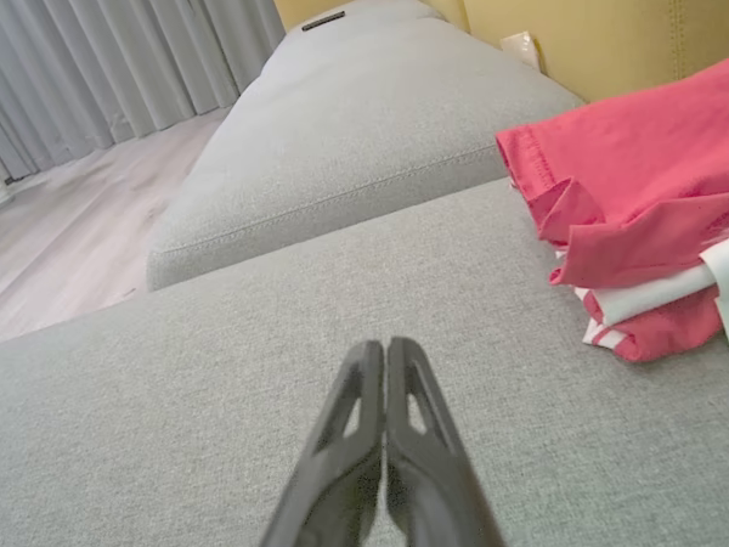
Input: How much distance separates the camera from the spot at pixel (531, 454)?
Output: ~203 mm
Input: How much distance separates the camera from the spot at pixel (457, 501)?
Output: ~68 mm
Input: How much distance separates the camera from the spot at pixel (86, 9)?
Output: ~3570 mm
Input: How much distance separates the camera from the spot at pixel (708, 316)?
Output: ~217 mm
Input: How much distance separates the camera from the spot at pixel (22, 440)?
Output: ~316 mm
